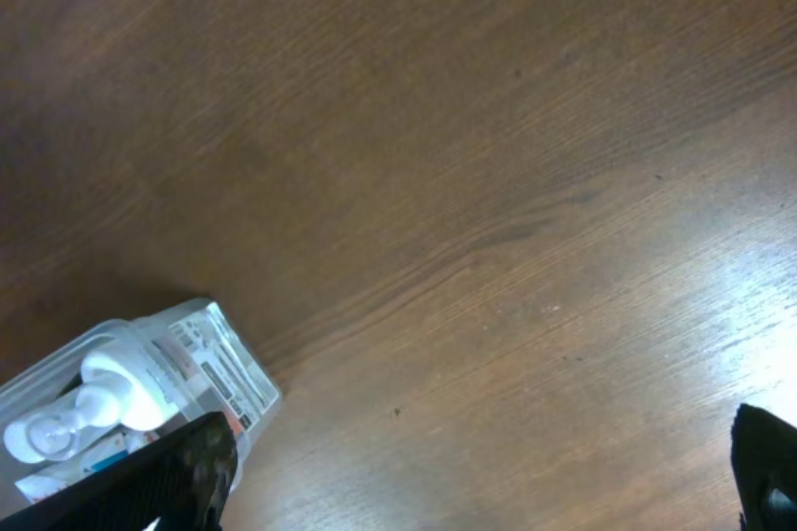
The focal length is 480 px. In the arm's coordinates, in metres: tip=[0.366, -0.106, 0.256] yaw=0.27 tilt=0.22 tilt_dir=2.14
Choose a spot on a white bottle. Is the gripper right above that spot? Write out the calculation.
White bottle: pixel (120, 397)
Going straight down, the gripper lands at: (491, 234)
Gap right in the picture ≈ -0.220 m
Gap up in the picture ≈ -0.085 m
Picture right, in the arm's axes = (cos(yaw), sin(yaw)) = (cos(0.27), sin(0.27)) = (0.964, 0.267)
Picture up, in the arm's axes = (-sin(yaw), cos(yaw)) = (-0.267, 0.964)
Move = gap right × picture right + gap up × picture up = -0.220 × (0.964, 0.267) + (-0.085) × (-0.267, 0.964) = (-0.189, -0.141) m
Target = tip + move = (0.366, -0.106) + (-0.189, -0.141) = (0.177, -0.247) m
Distance to move = √((-0.189)² + (-0.141)²) = 0.236 m
Lined up (within 0.02 m)? 0.236 ≥ 0.02, so no
